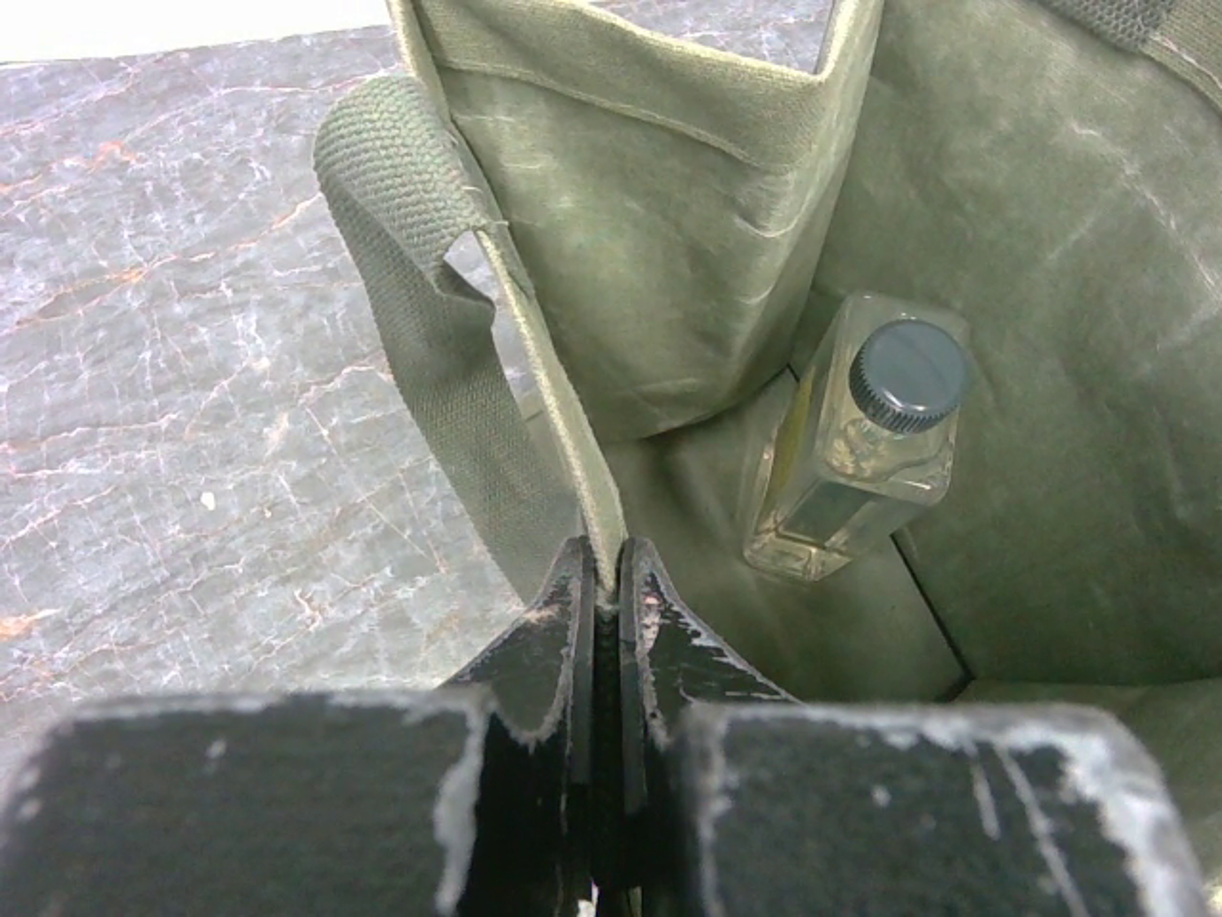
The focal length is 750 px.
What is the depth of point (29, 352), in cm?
42.8
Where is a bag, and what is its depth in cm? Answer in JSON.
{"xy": [676, 205], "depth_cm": 20.8}
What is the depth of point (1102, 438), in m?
0.23
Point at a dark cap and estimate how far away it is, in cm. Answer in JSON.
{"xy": [909, 367], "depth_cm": 23.5}
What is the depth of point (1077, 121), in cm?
20.2
